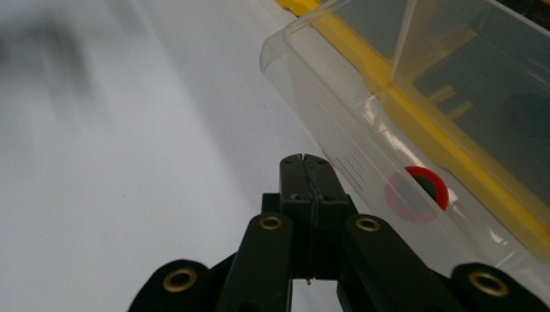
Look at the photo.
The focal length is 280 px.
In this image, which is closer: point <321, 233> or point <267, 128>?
point <321, 233>
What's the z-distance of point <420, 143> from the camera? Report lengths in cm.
17.8
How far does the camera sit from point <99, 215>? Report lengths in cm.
21.1
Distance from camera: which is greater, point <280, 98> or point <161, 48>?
point <161, 48>
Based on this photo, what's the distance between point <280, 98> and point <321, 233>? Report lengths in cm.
15.8
